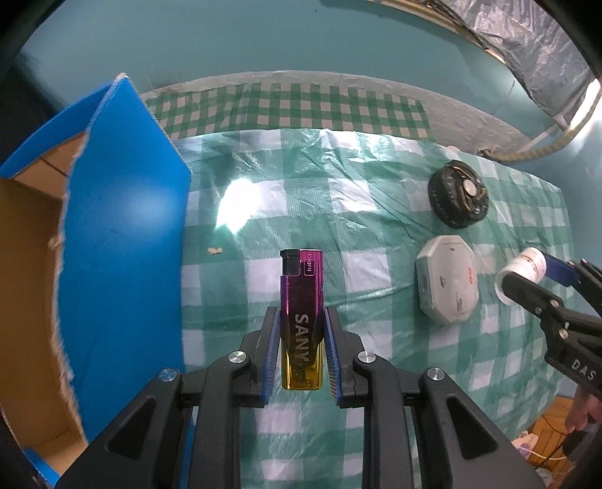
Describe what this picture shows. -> Black gripper jaws are around a shiny lighter above a checked tablecloth, with a blue box on the left and a few small items on the right, one of them near another gripper.
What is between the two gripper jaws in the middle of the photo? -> A purple and gold lighter
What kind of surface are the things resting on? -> They are on a table covered with a shiny green and white checked cloth.
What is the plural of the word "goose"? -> Geese
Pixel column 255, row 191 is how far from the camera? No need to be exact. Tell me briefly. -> The depth is 168mm.
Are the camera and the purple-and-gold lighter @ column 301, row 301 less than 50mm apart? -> no
